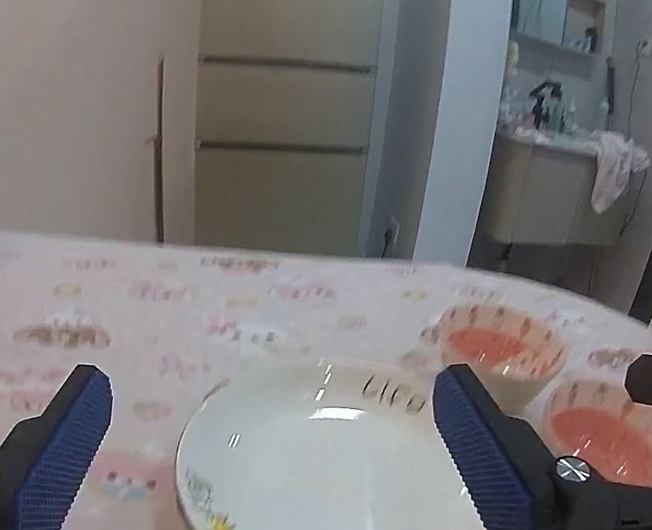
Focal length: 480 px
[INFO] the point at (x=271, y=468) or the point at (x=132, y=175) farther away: The point at (x=132, y=175).
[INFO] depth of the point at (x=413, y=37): 5.5 feet.
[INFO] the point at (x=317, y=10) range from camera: 4.1 feet.
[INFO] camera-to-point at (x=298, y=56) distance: 4.2 feet.
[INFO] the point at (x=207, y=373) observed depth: 1.3 feet.
